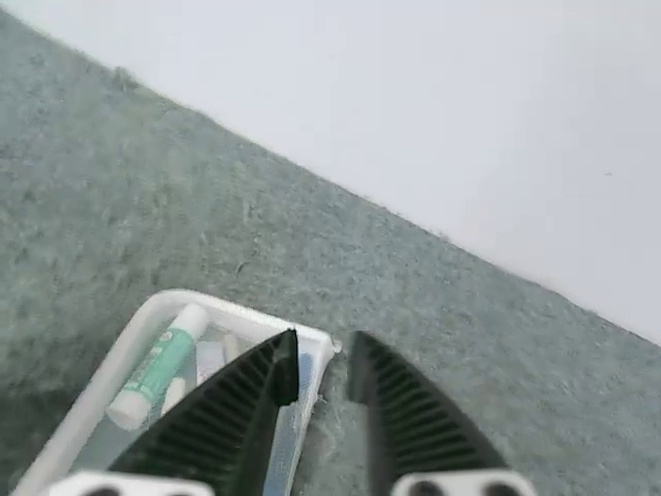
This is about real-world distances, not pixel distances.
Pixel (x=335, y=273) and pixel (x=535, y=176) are 8 in apart.
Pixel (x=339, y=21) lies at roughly 15 in from the camera.
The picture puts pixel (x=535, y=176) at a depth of 16 in.
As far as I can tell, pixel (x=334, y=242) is 16 in from the camera.
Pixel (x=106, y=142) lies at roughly 17 in from the camera.
